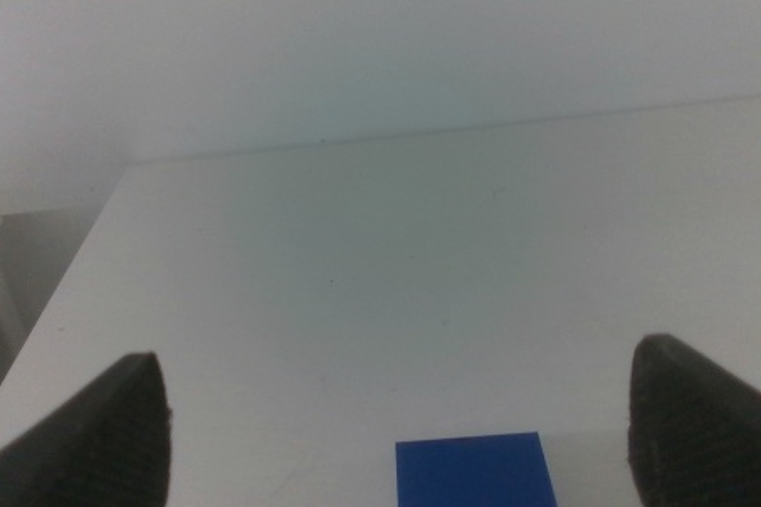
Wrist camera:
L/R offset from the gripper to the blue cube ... Right: 3 centimetres.
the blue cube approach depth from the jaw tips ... 11 centimetres.
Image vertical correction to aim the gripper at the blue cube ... Down.
